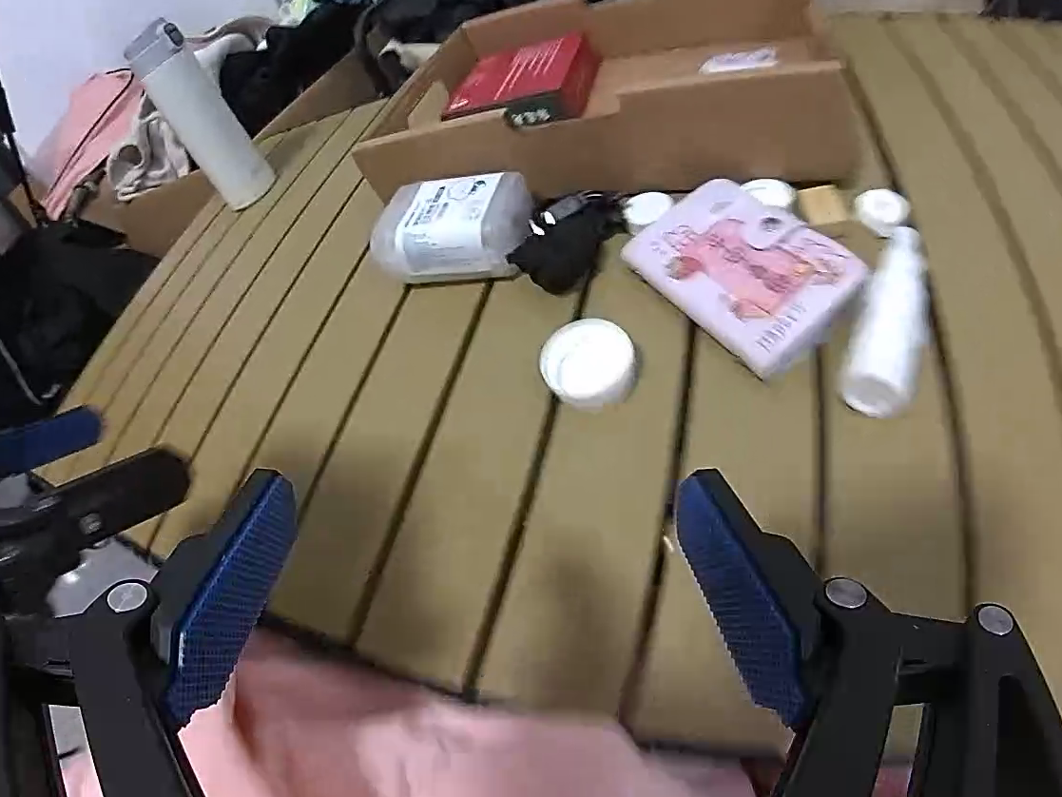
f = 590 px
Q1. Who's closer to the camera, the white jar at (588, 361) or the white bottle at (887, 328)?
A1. white bottle

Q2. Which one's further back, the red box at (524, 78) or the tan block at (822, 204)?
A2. red box

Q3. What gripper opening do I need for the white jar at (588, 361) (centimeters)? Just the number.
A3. 4.1

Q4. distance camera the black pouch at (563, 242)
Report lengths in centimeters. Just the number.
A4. 29.0

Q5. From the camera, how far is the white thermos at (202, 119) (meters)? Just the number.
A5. 0.508

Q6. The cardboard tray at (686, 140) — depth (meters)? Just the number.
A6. 0.281

